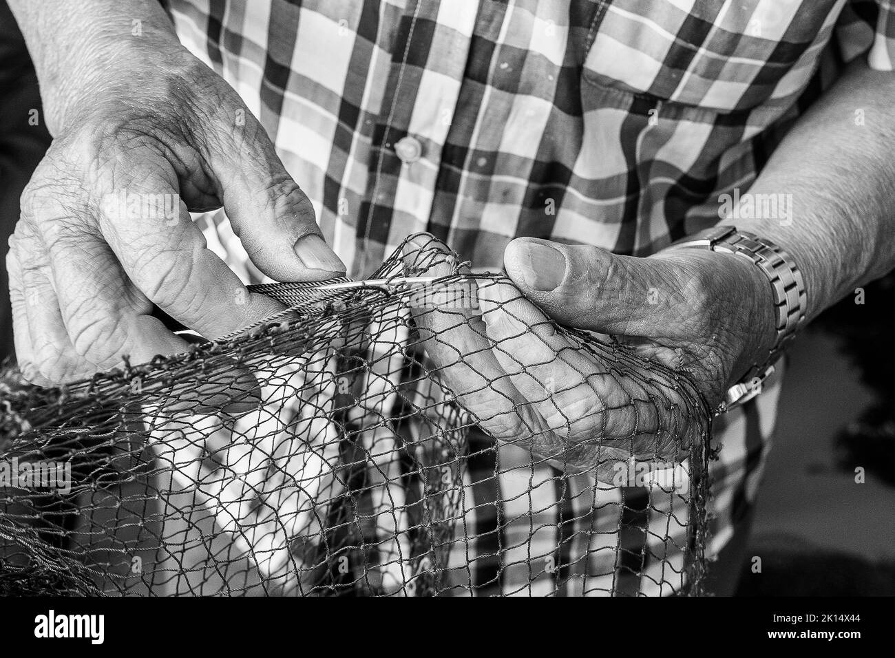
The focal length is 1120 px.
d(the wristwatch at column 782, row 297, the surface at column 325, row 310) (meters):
0.18
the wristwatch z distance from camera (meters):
0.44
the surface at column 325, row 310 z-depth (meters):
0.37
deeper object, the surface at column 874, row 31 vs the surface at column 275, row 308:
surface at column 874, row 31
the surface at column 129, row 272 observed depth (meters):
0.35
